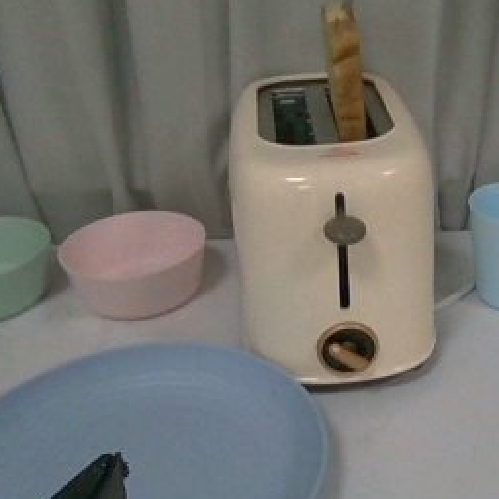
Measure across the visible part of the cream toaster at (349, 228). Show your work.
True size ≈ 12.7 cm
Edge pixels: (234, 230), (433, 228)
Apparent size = √((433 − 234)² + (230 − 228)²) = 199 px
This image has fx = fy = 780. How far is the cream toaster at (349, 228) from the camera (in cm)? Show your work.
Distance from the camera = focal length × true size / apparent size = 780 × 12.7 / 199 = 49.8 cm
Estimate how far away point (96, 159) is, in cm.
67.7
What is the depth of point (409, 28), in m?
0.60
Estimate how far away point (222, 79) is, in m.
0.64
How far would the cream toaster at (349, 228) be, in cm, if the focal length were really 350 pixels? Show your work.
Distance from the camera = focal length × true size / apparent size = 350 × 12.7 / 199 = 22.3 cm
